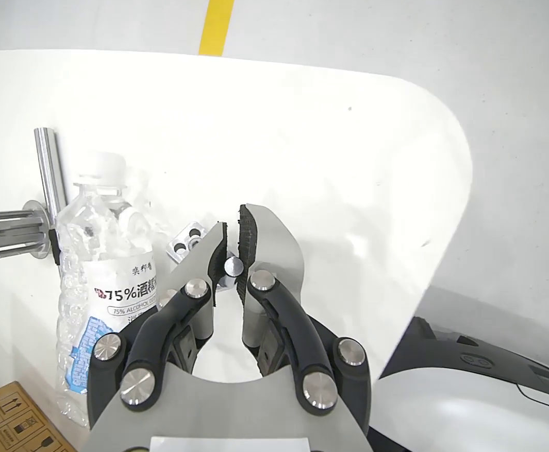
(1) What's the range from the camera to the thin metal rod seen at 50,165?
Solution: The camera is 188 mm from the thin metal rod seen at 50,165.
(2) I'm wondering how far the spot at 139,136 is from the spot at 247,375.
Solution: Around 187 mm, point to point.
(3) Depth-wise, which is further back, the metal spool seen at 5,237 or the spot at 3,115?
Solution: The spot at 3,115 is the farther one.
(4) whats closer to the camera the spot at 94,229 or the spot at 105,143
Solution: The spot at 94,229 is closer.
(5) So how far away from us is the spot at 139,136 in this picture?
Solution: I'd say 167 mm.
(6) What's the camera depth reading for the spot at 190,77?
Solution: 151 mm from the camera.
